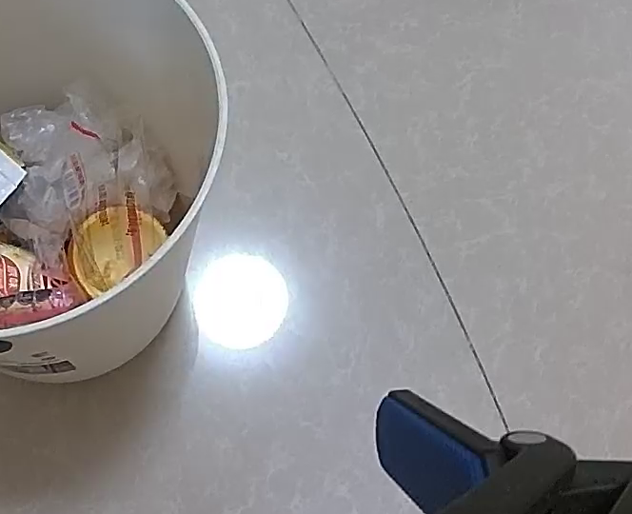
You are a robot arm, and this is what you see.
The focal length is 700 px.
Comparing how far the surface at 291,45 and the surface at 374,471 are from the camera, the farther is the surface at 291,45.
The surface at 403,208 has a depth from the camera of 0.620 meters.
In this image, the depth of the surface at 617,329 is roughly 0.621 meters.
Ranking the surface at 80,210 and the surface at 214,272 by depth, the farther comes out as the surface at 214,272.
